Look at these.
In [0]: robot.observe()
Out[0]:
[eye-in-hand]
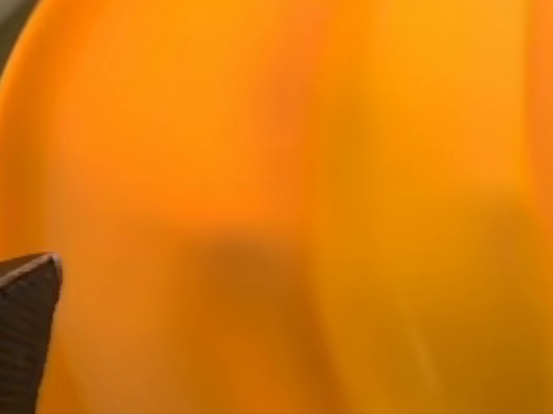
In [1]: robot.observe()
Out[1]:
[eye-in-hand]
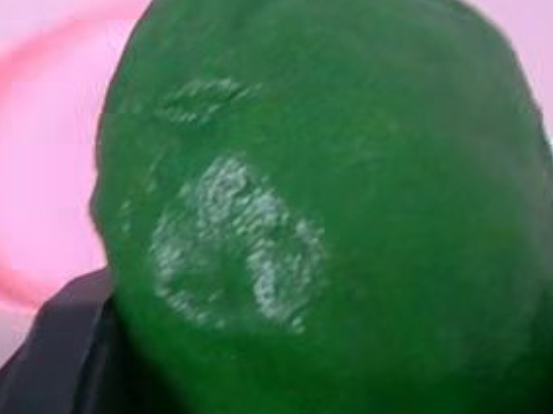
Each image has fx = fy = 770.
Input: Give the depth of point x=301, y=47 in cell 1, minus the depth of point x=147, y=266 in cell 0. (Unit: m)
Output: -0.06
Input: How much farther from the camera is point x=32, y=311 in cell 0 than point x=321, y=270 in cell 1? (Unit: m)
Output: 0.02
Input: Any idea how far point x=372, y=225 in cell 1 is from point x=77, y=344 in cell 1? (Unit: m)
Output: 0.03
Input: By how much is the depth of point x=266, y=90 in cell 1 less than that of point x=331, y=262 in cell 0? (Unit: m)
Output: 0.06
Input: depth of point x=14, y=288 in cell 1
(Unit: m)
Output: 0.29
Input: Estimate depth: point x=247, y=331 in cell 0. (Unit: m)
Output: 0.13
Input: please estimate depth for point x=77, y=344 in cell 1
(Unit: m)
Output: 0.07
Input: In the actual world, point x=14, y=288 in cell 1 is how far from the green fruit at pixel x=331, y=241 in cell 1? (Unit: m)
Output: 0.25
